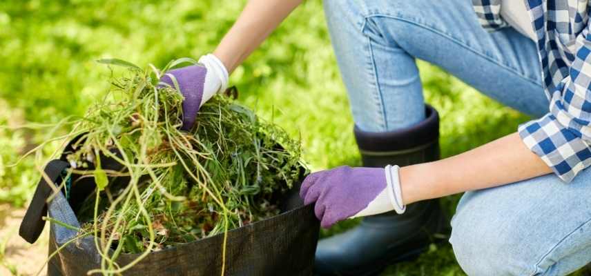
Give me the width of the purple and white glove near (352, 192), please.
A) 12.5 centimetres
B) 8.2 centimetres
B
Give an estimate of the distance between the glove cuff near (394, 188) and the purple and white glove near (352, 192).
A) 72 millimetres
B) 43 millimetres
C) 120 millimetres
A
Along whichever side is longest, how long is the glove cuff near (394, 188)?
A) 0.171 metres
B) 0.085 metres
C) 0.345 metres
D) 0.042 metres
B
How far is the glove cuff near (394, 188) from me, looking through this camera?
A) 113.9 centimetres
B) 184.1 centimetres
B
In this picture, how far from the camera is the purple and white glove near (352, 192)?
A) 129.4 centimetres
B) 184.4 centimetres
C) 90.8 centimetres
B
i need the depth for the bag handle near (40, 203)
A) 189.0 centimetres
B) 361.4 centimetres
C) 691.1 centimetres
A
